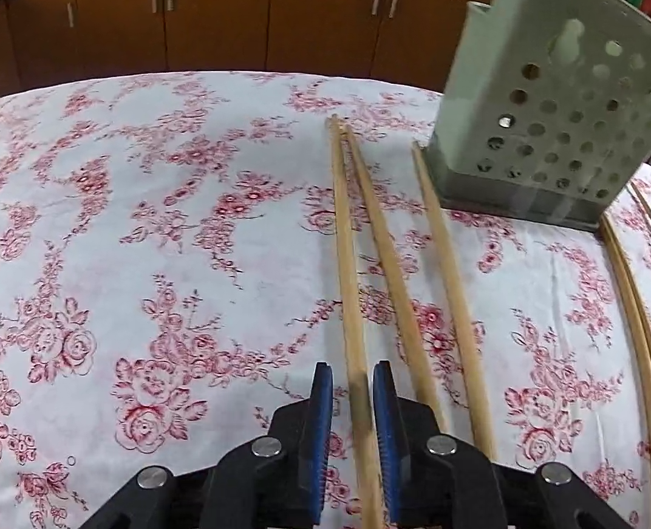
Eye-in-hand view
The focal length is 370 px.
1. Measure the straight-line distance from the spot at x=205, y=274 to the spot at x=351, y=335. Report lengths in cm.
Around 6.5 cm.
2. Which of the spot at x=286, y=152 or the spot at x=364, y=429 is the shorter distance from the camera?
The spot at x=364, y=429.
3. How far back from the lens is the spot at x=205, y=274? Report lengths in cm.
Around 15.1 cm.
